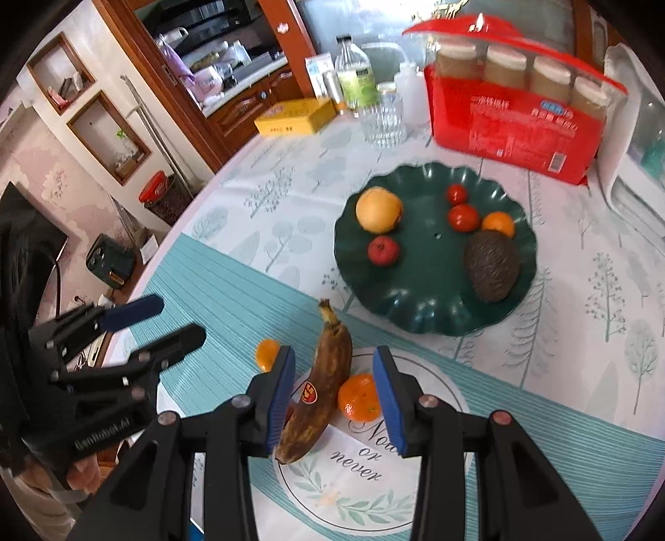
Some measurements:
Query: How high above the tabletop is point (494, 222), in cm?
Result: 3.8 cm
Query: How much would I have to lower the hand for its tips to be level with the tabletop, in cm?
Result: 12.9 cm
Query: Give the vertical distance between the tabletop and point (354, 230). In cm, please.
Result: 1.8 cm
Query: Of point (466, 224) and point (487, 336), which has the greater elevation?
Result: point (466, 224)
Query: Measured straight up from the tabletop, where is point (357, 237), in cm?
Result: 1.6 cm
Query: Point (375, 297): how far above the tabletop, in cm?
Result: 2.0 cm
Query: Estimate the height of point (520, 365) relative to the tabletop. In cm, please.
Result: 0.0 cm
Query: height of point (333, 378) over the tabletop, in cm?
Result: 3.3 cm
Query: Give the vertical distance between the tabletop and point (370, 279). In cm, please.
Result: 1.6 cm
